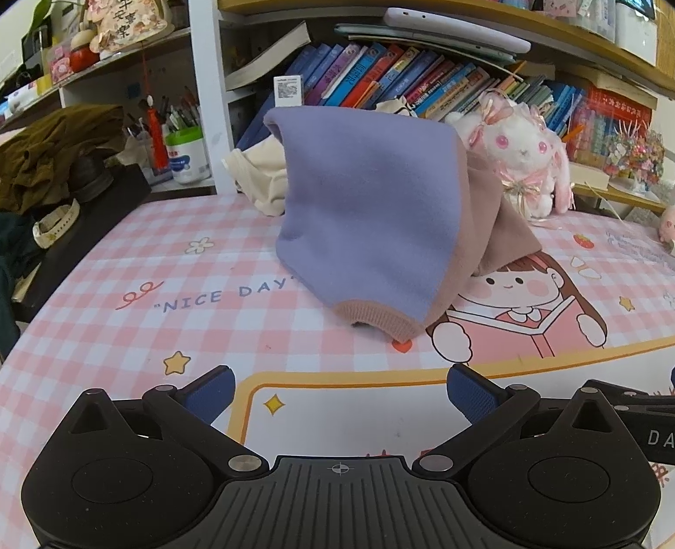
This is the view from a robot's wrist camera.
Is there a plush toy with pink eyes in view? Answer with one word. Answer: Yes
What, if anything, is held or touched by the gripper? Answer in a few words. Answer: Nothing
Which of these is closer to the viewer: the surface at 203,66 or the surface at 388,93? Answer in a sentence. Answer: Between the surface at 203,66 and the surface at 388,93, the one that comes first in depth is the surface at 203,66.
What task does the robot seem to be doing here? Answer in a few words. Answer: Handling or folding a garment
Pick the nearer of the draped lilac-and-mauve knit garment located at 367,219 and the pink checked table mat located at 122,266. Answer in a sentence. Answer: For the draped lilac-and-mauve knit garment located at 367,219 versus the pink checked table mat located at 122,266, closer to the camera is the draped lilac-and-mauve knit garment.
How far off is the surface at 273,119 from whoever took this picture in cm? Answer in a sentence. Answer: Relative to the camera, the surface at 273,119 sits at a depth of 29.2 centimeters.
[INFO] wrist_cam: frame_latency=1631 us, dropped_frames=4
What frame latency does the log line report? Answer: The log line reports a frame latency of 1631 us.
